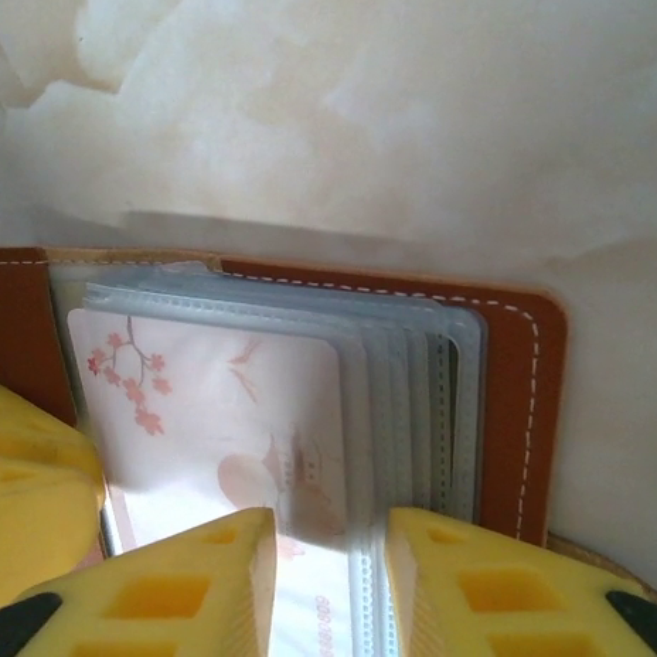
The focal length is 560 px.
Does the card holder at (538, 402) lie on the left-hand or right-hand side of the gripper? right
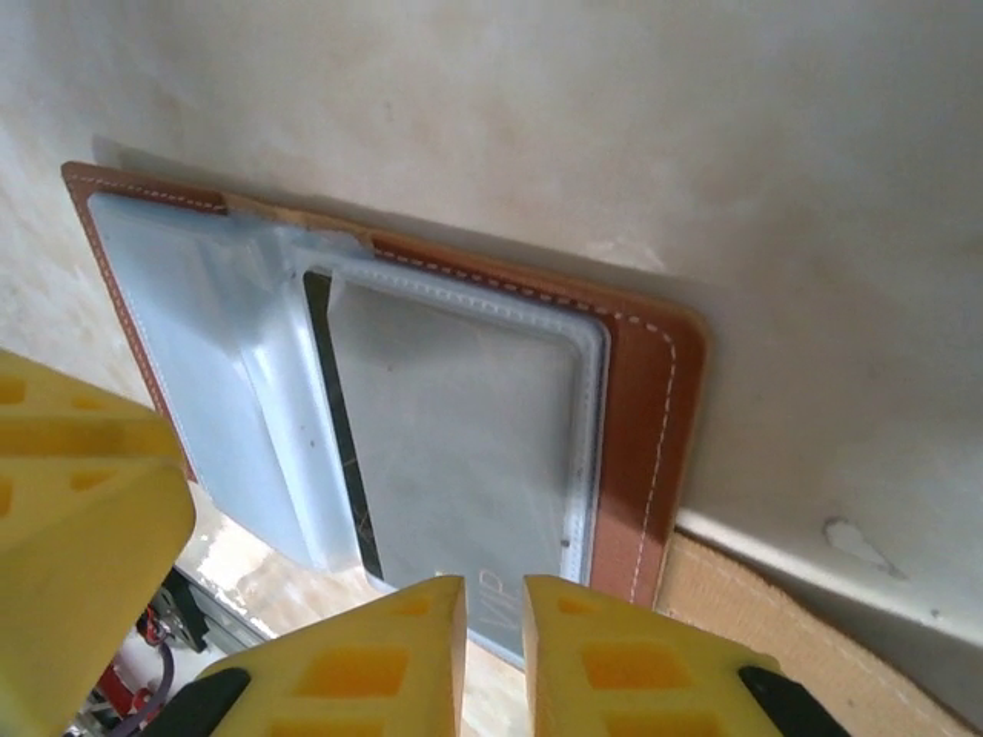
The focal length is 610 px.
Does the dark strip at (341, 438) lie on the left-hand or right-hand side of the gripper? left
